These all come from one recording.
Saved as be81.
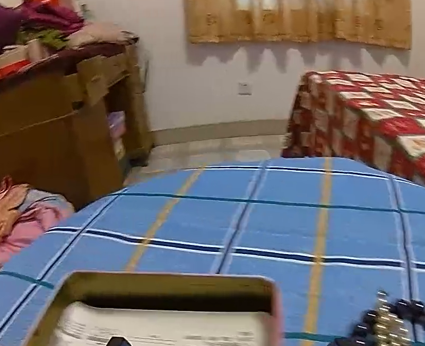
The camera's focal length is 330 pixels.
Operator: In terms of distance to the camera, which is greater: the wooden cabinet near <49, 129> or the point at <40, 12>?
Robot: The point at <40, 12>.
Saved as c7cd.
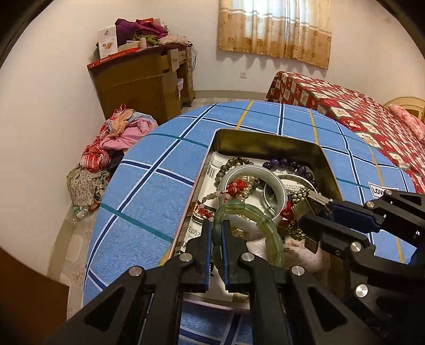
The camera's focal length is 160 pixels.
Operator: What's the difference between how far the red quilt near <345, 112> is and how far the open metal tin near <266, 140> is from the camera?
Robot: 24 cm.
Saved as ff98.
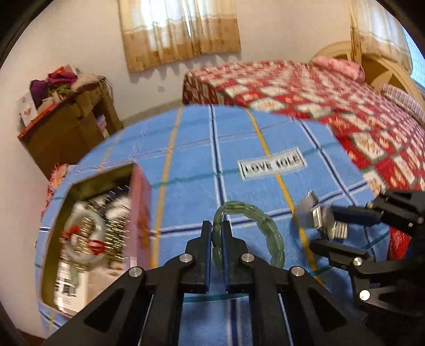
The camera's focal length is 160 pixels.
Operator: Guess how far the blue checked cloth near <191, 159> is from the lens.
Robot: 25 cm.
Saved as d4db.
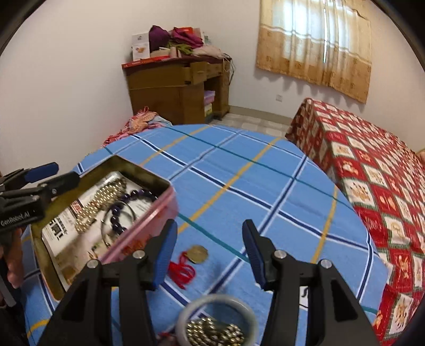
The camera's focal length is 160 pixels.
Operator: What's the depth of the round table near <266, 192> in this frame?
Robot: 23 cm.
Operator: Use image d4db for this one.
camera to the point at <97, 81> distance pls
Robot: 83 cm.
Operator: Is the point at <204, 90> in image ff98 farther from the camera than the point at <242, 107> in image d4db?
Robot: No.
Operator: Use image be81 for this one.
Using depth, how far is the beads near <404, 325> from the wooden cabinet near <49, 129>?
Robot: 116 cm.
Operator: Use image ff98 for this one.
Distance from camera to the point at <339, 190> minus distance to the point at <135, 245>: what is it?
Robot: 3 cm.
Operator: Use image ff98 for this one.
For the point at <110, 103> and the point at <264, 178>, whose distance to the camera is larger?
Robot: The point at <110, 103>.
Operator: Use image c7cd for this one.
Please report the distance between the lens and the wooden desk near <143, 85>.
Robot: 89 cm.
